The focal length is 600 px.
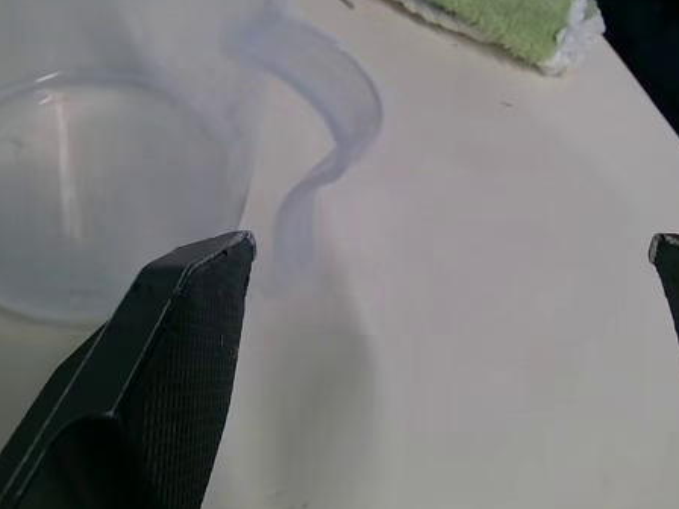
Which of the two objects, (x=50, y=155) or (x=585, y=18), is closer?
(x=50, y=155)

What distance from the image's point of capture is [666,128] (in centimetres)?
29.1

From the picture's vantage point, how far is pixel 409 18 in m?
0.27

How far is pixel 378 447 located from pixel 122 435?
11.1 centimetres

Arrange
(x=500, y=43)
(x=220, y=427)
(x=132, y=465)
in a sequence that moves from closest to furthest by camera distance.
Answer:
(x=132, y=465) < (x=220, y=427) < (x=500, y=43)

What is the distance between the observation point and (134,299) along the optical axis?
0.07 metres

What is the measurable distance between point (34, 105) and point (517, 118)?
190mm

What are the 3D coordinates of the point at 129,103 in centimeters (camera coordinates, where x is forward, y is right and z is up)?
(19.7, -6.9, 5.0)

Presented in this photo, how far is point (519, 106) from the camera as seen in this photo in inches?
10.43

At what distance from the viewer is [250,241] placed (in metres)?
0.10

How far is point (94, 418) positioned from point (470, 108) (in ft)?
0.74

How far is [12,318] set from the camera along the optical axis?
15.0cm

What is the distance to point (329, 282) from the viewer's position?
182mm

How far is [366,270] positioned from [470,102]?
11.0 cm

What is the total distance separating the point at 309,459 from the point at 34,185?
10.8 centimetres

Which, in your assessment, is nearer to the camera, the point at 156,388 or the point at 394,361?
the point at 156,388

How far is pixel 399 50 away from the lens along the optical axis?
0.26 meters

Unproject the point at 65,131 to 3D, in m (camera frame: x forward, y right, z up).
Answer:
(0.185, -0.085, 0.038)

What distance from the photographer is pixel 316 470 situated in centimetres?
15.2

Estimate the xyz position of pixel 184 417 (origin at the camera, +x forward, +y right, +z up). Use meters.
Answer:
(0.072, -0.018, -0.019)

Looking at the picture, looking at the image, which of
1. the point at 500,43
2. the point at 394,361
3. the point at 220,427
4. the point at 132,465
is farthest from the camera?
the point at 500,43

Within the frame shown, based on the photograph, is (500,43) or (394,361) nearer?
(394,361)
